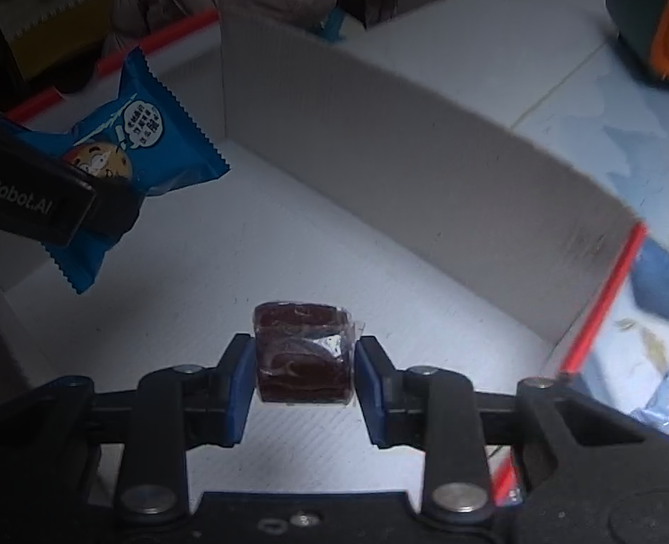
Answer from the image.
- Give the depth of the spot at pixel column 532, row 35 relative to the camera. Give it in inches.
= 20.8
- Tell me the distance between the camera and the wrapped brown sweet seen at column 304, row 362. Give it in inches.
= 5.8
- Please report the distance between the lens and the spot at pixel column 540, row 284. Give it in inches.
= 10.6
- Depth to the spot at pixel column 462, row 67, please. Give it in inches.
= 18.5
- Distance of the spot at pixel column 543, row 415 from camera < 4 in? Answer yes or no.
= Yes
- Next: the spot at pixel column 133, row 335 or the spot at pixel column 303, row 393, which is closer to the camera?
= spot at pixel column 303, row 393
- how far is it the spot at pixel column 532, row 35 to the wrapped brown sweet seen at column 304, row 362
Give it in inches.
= 21.0
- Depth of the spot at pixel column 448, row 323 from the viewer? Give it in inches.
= 11.7
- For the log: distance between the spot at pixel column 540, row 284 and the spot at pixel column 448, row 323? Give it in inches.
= 2.2
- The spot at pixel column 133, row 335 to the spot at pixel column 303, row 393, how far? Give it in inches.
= 6.6
